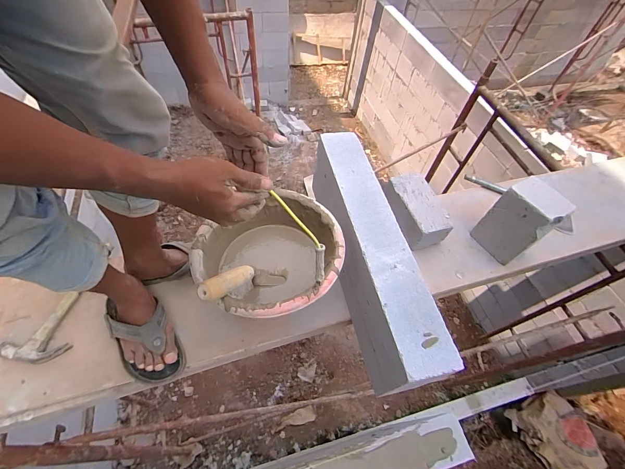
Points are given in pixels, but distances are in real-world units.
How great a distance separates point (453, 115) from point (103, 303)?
102.40 inches

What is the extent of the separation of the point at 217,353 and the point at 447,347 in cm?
44.4

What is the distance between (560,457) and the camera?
1.721m

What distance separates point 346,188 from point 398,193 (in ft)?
0.718

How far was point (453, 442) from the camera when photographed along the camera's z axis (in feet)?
2.299

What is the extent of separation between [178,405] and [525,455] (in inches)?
83.66

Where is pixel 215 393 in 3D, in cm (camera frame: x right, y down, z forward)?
(-62.7, 102.9, 196.5)

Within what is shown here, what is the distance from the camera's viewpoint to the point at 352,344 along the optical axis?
2085 mm

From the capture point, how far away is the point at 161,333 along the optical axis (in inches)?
23.51

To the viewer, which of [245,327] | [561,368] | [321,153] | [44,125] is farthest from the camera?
[561,368]

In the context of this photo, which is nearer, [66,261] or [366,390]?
[66,261]

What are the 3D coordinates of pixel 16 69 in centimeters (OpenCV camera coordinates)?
(-32.6, -18.2, 33.4)

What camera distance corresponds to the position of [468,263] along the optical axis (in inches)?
32.96

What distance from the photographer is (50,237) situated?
38.7 cm

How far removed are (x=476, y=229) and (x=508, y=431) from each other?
185.3cm

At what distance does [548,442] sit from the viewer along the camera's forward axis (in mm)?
1795

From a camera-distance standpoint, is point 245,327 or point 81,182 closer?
point 81,182

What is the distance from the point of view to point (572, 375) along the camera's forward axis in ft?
5.336

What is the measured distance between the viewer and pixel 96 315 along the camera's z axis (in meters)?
0.655

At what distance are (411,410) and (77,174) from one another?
2236mm

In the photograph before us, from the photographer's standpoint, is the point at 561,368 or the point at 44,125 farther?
the point at 561,368

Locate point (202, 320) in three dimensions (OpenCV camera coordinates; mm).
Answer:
(-242, 188, 665)

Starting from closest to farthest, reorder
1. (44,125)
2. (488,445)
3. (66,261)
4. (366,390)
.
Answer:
(44,125), (66,261), (366,390), (488,445)
